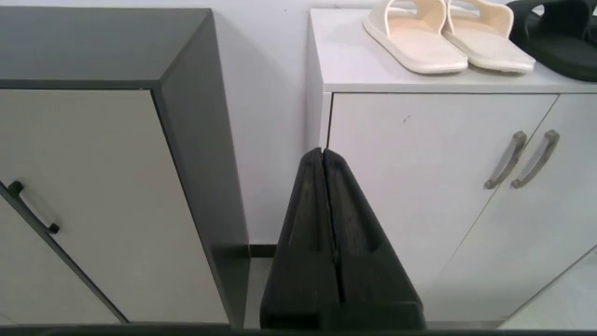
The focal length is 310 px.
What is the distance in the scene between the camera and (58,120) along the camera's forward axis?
0.295 m

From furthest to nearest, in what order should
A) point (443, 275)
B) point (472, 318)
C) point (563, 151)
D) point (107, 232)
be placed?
point (472, 318) > point (443, 275) > point (107, 232) > point (563, 151)

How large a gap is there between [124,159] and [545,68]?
1.473 feet

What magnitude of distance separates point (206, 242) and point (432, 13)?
42.0cm

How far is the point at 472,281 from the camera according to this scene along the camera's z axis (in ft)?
1.797

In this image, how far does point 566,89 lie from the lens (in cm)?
28.3

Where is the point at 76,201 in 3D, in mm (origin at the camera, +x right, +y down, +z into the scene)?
(-276, 36, 375)

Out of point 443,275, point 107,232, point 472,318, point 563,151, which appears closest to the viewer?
point 563,151

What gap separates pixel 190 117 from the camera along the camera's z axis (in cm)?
36.3

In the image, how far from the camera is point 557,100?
28.9cm

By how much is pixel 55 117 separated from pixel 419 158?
0.373 meters

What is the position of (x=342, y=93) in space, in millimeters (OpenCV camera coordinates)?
(41, -71, 278)

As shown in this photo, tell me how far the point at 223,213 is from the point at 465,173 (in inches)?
15.16

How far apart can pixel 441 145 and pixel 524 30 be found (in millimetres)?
156

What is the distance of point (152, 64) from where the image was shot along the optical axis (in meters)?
0.300

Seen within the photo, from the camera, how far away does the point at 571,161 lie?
0.345 m

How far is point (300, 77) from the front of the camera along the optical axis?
1.673 feet

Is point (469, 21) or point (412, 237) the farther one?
point (412, 237)

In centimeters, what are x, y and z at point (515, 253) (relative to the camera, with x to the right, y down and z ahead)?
(35.0, 13.1, 48.5)

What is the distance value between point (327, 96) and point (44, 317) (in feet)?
2.340

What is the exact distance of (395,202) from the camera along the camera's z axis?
1.257 feet

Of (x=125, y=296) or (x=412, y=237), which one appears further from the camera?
(x=125, y=296)

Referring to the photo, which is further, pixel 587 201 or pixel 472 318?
pixel 472 318
